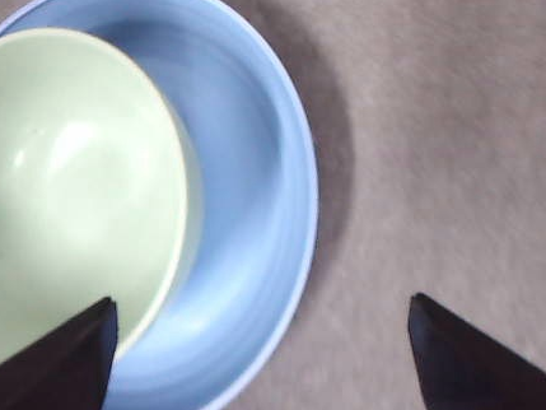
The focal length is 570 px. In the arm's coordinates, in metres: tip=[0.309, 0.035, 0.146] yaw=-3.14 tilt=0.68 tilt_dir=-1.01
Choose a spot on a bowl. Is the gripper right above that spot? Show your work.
Bowl: pixel (42, 197)
Going straight down, the gripper lands at: (374, 302)
Gap right in the picture ~ -0.162 m
Gap up in the picture ~ 0.047 m
Picture right, in the arm's axes = (cos(yaw), sin(yaw)) = (cos(-3.14), sin(-3.14)) = (-1.000, -0.002)
Picture up, in the arm's axes = (-sin(yaw), cos(yaw)) = (0.002, -1.000)
Move = gap right * picture right + gap up * picture up = -0.162 * (-1.000, -0.002) + 0.047 * (0.002, -1.000) = (0.162, -0.047) m
New position = tip + move = (0.309, 0.035) + (0.162, -0.047) = (0.471, -0.012) m
Distance to move = sqrt(0.162**2 + (-0.047)**2) = 0.169 m
Lined up (within 0.02 m)? 0.169 >= 0.02, so no
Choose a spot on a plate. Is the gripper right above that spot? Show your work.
Plate: pixel (251, 192)
Going straight down, the gripper lands at: (374, 302)
Gap right in the picture ~ -0.051 m
Gap up in the picture ~ 0.046 m
Picture right, in the arm's axes = (cos(yaw), sin(yaw)) = (cos(-3.14), sin(-3.14)) = (-1.000, -0.002)
Picture up, in the arm's axes = (-sin(yaw), cos(yaw)) = (0.002, -1.000)
Move = gap right * picture right + gap up * picture up = -0.051 * (-1.000, -0.002) + 0.046 * (0.002, -1.000) = (0.051, -0.046) m
New position = tip + move = (0.309, 0.035) + (0.051, -0.046) = (0.360, -0.011) m
Distance to move = sqrt(0.051**2 + (-0.046)**2) = 0.069 m
Lined up (within 0.02 m)? 0.069 >= 0.02, so no
